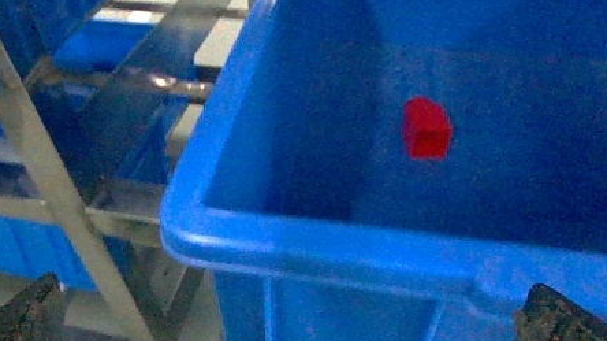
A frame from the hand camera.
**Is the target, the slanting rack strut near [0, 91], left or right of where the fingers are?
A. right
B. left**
B

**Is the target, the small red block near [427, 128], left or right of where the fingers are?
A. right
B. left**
A

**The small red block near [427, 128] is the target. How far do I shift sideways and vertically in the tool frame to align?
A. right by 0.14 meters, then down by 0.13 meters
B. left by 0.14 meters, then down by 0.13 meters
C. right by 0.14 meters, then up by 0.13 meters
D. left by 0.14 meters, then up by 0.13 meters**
A

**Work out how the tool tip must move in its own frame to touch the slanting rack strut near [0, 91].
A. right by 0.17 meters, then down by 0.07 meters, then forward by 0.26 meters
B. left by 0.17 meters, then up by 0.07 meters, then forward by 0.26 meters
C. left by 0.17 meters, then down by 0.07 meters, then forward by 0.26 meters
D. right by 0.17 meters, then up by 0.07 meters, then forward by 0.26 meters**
C

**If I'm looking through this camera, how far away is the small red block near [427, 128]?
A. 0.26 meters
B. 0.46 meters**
B

